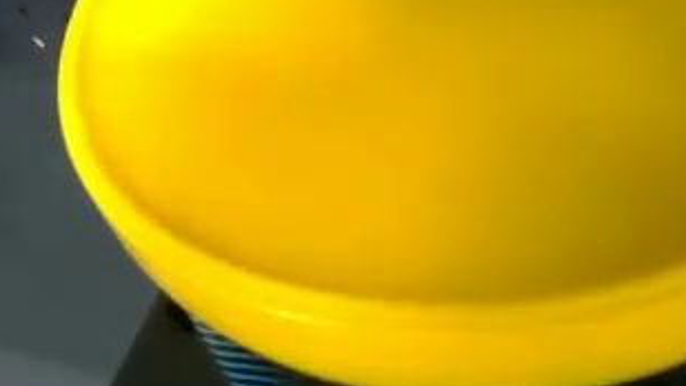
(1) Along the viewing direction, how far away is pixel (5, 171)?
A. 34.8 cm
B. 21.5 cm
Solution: A
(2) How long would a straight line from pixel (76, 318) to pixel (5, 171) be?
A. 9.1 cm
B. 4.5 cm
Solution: A
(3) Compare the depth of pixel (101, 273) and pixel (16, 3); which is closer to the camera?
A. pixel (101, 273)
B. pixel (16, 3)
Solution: A
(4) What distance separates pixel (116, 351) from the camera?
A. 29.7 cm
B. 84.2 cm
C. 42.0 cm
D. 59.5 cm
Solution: A
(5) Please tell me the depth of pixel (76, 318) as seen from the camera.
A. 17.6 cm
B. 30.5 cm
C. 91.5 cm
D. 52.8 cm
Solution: B
